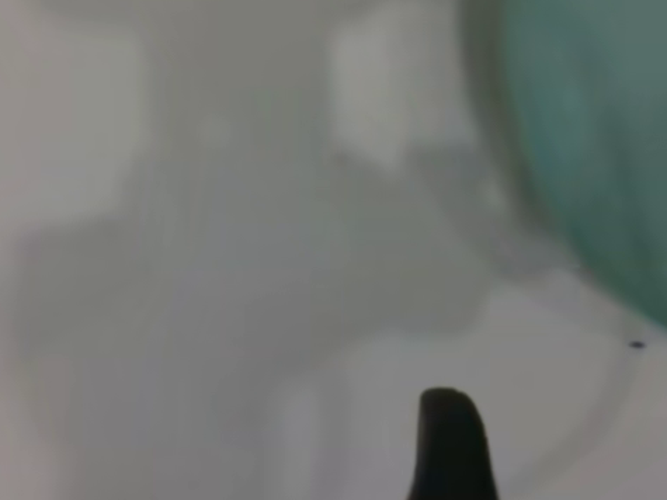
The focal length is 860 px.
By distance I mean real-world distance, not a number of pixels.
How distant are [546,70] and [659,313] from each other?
7.8 centimetres

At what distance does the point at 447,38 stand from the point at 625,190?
69 millimetres

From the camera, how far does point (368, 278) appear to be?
255mm

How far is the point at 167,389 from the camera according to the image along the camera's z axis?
255 mm

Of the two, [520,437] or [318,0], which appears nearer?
[318,0]

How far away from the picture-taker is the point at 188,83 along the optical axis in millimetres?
237

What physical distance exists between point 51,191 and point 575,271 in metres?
0.154

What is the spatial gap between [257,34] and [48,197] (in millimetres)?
73

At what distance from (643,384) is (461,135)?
9.9cm

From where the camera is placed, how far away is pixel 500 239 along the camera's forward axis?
0.256m

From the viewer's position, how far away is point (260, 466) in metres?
0.264

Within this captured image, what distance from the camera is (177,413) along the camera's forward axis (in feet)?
0.843

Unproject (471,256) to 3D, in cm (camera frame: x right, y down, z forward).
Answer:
(4.1, 0.2, 25.7)

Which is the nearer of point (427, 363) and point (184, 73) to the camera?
point (184, 73)

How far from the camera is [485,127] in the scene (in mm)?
248

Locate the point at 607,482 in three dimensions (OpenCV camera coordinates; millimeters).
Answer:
(88, 75, 279)

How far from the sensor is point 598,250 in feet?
0.840

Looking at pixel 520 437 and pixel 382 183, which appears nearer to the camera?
pixel 382 183

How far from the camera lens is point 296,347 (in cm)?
25.7

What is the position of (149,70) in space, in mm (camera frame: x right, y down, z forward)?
(-50, -49, 235)

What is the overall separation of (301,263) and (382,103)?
0.170 ft
